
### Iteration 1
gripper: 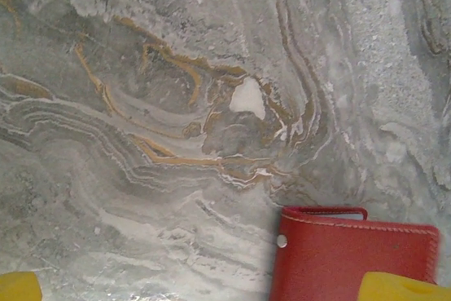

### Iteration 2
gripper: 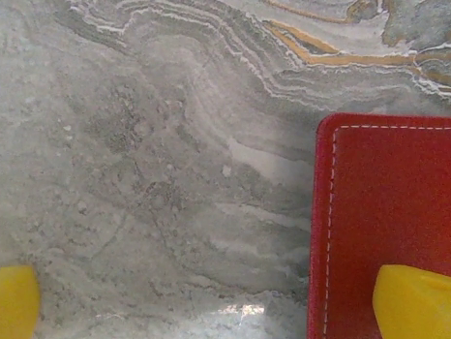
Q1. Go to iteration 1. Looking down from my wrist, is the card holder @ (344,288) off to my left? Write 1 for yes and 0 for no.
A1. 0

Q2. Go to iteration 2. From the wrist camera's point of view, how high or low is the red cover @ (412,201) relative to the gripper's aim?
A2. About 1.6 cm up.

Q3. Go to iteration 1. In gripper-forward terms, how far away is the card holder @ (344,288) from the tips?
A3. 5.0 cm ahead.

